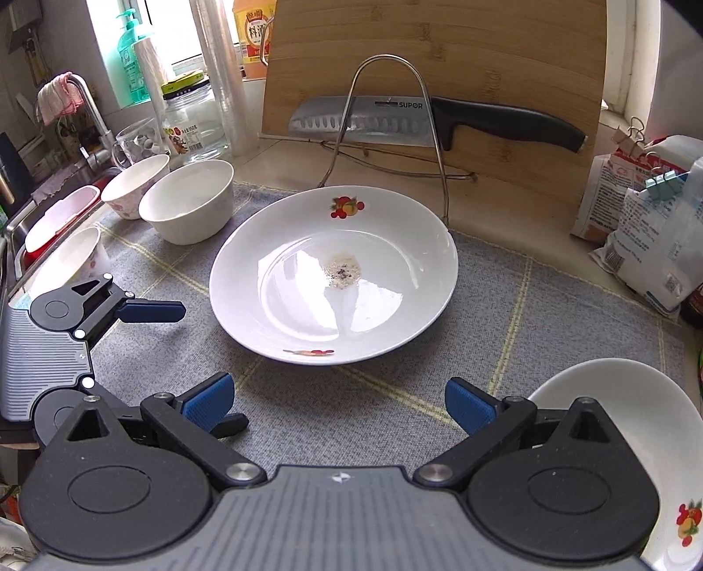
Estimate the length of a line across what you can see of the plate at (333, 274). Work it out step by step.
Physical size ≈ 17.6 cm
Opposite edges: (209, 286), (458, 264)
Size in the image = √((458 - 209)² + (286 - 264)²) = 250 px
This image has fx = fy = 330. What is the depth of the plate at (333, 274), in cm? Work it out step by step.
Distance = focal length × physical size / size in the image = 330 × 17.6 / 250 = 23.2 cm
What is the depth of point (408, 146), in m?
0.275
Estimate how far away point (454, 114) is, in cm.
22.5
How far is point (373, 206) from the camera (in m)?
0.283
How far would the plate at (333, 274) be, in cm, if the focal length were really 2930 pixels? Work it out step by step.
Distance = focal length × physical size / size in the image = 2930 × 17.6 / 250 = 206.3 cm
